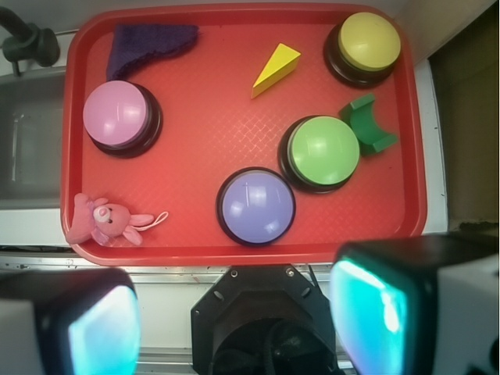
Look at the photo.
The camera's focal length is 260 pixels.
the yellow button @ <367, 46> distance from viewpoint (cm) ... 26.9
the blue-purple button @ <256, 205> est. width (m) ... 0.081
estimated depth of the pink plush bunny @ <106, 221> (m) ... 0.260
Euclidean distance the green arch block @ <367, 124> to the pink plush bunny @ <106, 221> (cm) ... 30.4
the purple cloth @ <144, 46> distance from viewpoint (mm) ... 293
